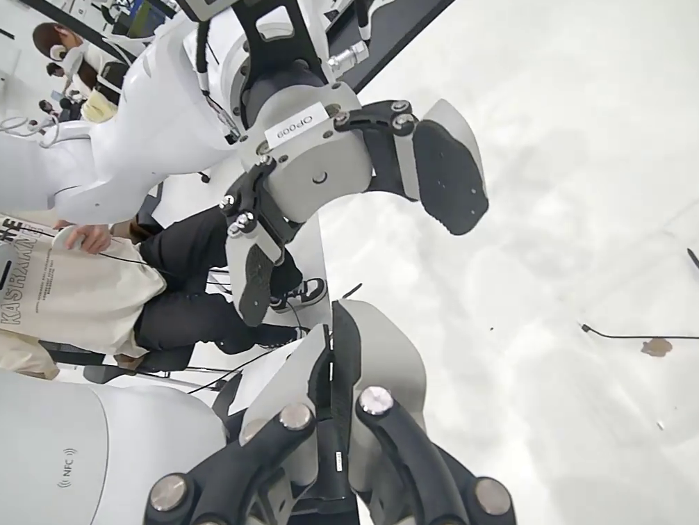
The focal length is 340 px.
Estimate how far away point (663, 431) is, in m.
0.17
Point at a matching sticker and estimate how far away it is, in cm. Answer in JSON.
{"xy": [294, 126], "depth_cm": 17.6}
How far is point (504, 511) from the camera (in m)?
0.06
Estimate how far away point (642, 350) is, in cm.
18.6
